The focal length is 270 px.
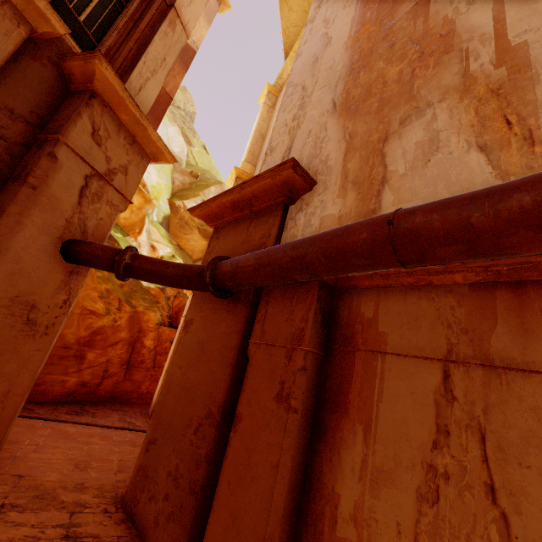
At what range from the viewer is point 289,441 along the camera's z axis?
2826 mm

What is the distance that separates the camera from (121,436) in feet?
25.9

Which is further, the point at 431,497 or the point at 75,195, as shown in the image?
the point at 75,195

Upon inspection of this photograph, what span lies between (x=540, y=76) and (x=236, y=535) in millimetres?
5814

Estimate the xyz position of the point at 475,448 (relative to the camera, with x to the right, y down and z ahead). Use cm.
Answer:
(155, 134, 205)

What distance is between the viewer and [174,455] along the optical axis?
4.28m

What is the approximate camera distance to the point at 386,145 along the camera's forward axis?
160 inches

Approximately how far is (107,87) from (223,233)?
3794 millimetres

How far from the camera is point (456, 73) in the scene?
373 cm

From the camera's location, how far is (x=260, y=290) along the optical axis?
15.1ft

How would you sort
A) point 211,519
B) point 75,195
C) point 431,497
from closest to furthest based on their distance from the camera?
point 431,497 → point 211,519 → point 75,195

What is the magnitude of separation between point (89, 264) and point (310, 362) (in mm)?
4701

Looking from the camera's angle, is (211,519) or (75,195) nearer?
(211,519)

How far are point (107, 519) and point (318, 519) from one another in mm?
3774

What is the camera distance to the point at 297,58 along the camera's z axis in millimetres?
7965

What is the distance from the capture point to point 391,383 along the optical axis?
2631mm

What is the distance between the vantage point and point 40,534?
3.63 metres

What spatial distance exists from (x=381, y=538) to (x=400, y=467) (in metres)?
0.55

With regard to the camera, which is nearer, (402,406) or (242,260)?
(402,406)

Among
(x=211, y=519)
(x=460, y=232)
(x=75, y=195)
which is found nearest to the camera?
(x=460, y=232)

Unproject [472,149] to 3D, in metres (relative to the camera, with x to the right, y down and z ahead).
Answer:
(2.31, -1.40, 3.12)

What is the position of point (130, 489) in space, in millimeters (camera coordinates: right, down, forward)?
(-2412, 3768, 4664)

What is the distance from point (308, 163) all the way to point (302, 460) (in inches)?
189
